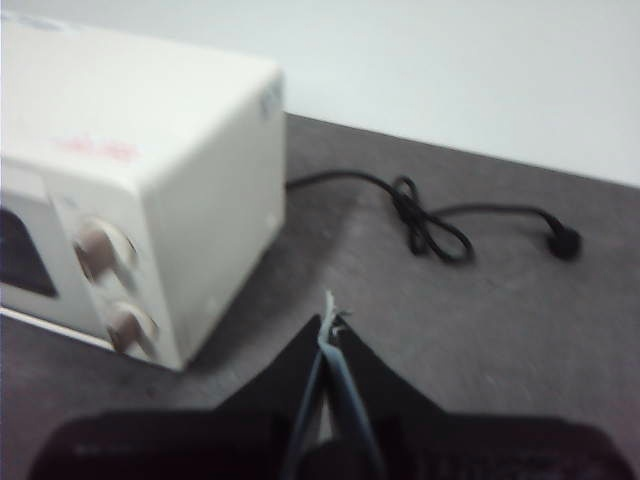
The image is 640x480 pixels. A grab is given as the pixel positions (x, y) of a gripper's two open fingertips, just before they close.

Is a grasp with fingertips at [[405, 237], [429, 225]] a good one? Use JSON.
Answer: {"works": true}

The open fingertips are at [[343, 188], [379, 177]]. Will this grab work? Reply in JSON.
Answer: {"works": false, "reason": "off_balance"}

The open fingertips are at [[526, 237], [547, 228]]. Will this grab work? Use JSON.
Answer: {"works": true}

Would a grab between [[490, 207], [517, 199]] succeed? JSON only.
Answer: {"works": false, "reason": "misses"}

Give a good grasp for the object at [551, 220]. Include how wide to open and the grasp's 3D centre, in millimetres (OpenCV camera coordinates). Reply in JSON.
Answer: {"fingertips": [[523, 232], [547, 228]], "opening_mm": 34, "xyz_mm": [246, -10, 537]}

